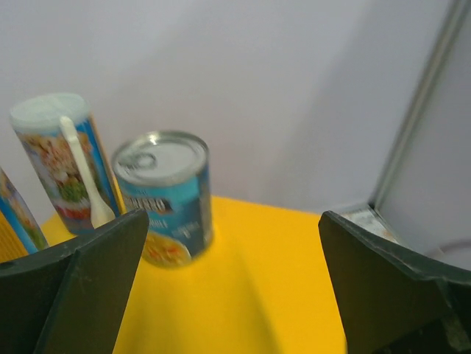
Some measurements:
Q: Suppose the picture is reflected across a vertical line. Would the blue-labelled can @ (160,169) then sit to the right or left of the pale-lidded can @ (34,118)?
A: Left.
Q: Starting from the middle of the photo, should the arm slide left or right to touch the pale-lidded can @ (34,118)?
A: Left.
